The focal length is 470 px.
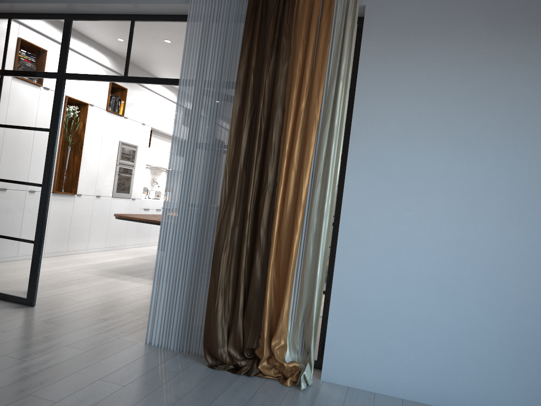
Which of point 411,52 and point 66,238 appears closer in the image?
point 411,52

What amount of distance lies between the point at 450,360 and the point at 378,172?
52.6 inches

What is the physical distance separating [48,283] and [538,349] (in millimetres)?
4774

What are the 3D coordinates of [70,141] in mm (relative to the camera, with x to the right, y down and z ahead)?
(-3086, -761, 7227)

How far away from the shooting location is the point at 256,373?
3.22 m

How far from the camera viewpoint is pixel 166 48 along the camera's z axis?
4043 mm

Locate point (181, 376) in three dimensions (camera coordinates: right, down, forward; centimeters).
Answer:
(-58, 122, 308)

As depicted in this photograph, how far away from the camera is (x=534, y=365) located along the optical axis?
296 cm

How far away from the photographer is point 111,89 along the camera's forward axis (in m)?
8.36

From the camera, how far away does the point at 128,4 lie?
12.9 ft

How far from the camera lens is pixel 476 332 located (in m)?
3.06

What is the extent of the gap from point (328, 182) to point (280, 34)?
1165mm

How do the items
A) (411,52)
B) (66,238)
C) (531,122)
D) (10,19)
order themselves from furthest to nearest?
(66,238)
(10,19)
(411,52)
(531,122)

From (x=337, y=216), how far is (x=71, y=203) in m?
5.15

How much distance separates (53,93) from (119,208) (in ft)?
14.5

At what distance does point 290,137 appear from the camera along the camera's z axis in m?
3.39

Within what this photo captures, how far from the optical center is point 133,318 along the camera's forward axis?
427 cm

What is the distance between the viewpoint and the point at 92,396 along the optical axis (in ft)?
8.62

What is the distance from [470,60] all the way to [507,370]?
2052 mm

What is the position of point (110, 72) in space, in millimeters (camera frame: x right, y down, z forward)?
(-1426, -1057, 4178)

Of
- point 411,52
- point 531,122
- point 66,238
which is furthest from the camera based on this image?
point 66,238

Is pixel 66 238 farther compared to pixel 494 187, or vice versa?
pixel 66 238

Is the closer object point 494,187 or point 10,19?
point 494,187
